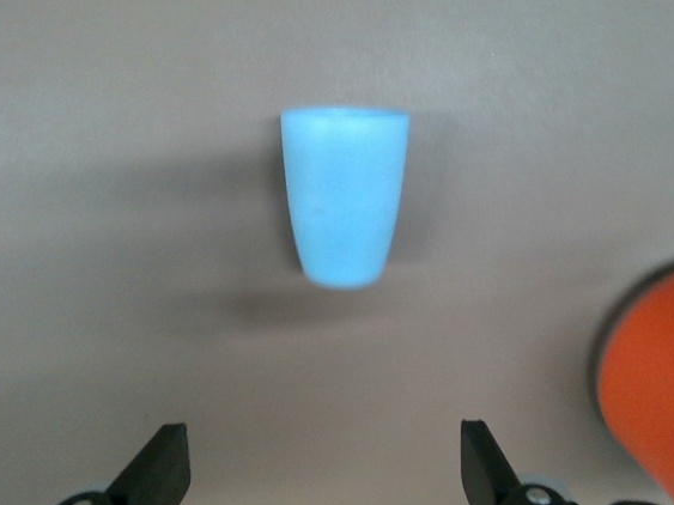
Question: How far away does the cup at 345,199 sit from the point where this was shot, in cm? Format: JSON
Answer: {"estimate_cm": 25.6}

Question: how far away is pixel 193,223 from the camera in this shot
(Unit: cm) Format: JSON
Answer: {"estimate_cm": 32.1}

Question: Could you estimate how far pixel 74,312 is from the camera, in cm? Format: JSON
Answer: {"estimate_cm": 34.1}

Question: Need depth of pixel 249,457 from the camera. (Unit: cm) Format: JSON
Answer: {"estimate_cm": 37.0}

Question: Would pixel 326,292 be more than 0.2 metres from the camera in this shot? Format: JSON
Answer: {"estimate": true}

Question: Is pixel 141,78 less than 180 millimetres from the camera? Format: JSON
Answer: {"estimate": false}

